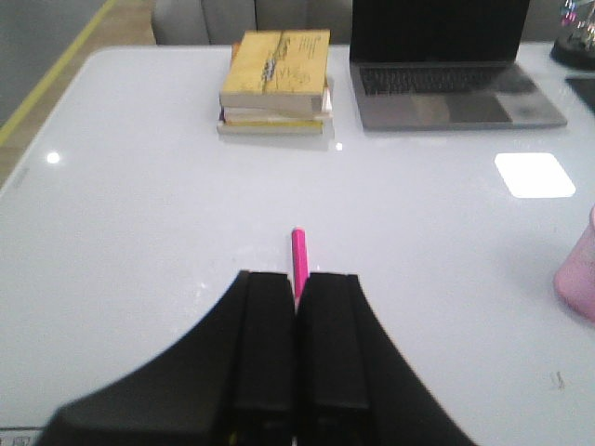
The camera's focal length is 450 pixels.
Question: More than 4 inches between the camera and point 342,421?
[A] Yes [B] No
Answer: [B] No

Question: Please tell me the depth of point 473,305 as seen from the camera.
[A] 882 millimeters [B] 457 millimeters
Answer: [B] 457 millimeters

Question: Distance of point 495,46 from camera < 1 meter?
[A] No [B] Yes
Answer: [B] Yes

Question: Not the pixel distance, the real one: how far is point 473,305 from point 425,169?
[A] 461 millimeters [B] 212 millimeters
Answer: [B] 212 millimeters

